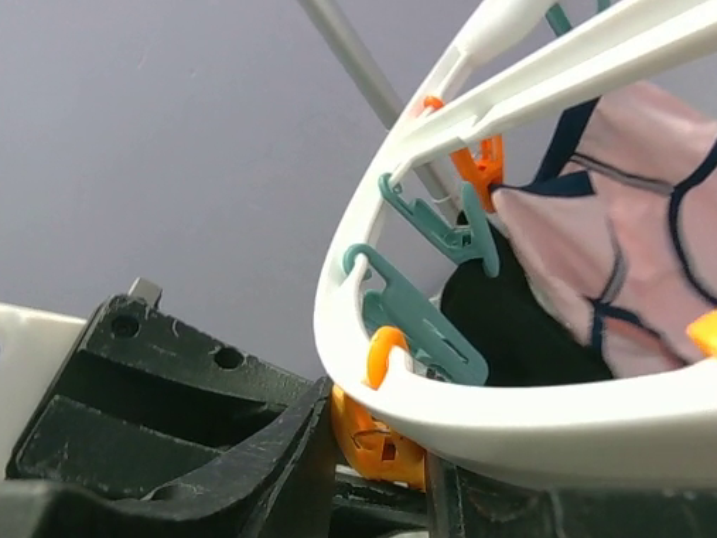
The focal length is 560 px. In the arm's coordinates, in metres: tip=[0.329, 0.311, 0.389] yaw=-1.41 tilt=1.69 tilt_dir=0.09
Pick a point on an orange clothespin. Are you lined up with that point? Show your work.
Orange clothespin: at (378, 450)
Spot straight below the gripper: (379, 389)
Gap right in the picture ~ -0.004 m
Gap up in the picture ~ -0.013 m
Picture right, in the arm's axes = (cos(yaw), sin(yaw)) = (cos(-1.41), sin(-1.41)) = (0.160, -0.987)
Picture up, in the arm's axes = (-sin(yaw), cos(yaw)) = (0.987, 0.160)
Move = gap right * picture right + gap up * picture up = -0.004 * (0.160, -0.987) + (-0.013) * (0.987, 0.160) = (-0.013, 0.002) m
New position = tip + move = (0.329, 0.311) + (-0.013, 0.002) = (0.316, 0.313) m
Distance to move = sqrt((-0.013)**2 + 0.002**2) = 0.013 m
Lined up (within 0.02 m)? 0.013 < 0.02, so yes
